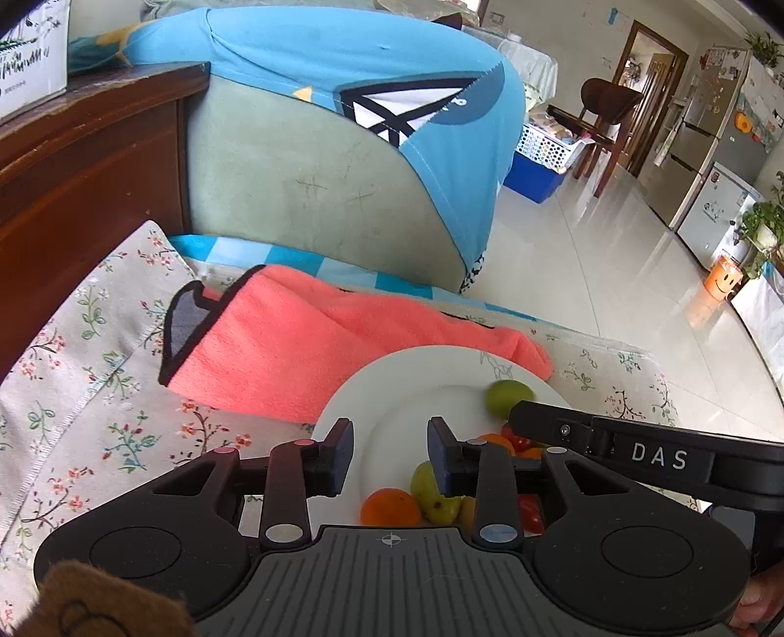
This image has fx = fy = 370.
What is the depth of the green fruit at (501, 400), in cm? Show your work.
Real span ≈ 3.1 cm
Opposite edges: (488, 410), (524, 384)
Span in pixels = √((524 - 488)² + (410 - 384)²) = 44 px
Depth = focal length × real span / span in pixels = 370 × 3.1 / 44 = 26.1 cm
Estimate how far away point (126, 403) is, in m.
0.197
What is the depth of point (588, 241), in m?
1.426
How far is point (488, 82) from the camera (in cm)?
22.8
